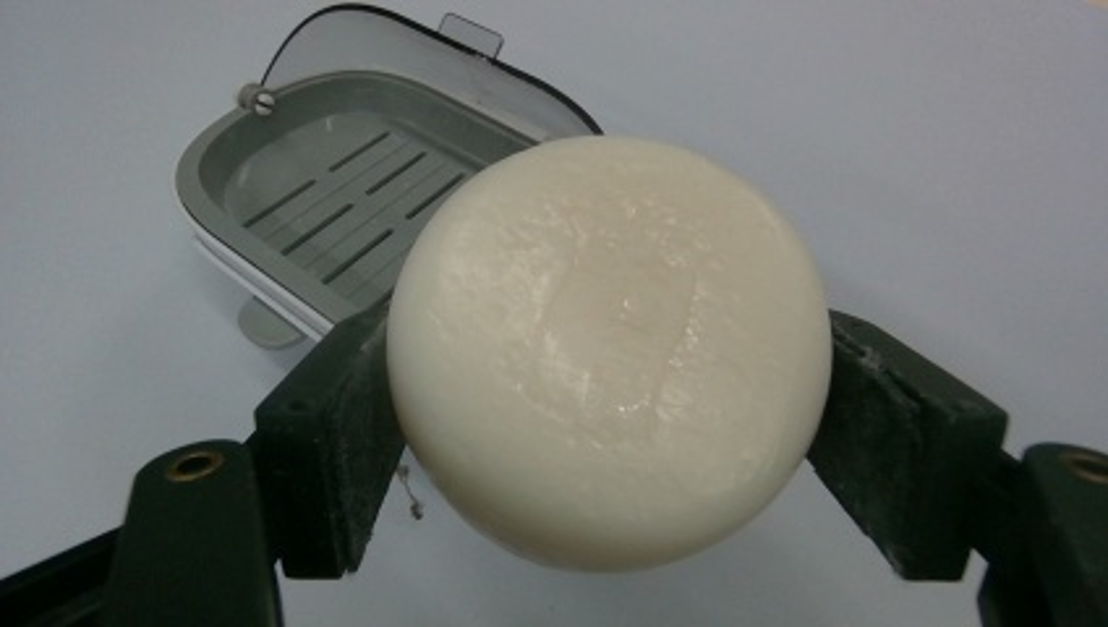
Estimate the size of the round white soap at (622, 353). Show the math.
Real size ≈ 5.4 cm
Opposite edges: (388, 353), (829, 353)
Apparent size = 829 - 388 = 441 px
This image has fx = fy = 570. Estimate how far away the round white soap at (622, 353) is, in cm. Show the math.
Depth = focal length * real size / apparent size = 570 * 5.4 / 441 = 7.0 cm
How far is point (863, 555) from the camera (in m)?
0.151
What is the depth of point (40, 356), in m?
0.199
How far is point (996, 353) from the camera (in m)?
0.171
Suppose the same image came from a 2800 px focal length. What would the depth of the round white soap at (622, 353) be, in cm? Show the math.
Depth = focal length * real size / apparent size = 2800 * 5.4 / 441 = 34.3 cm
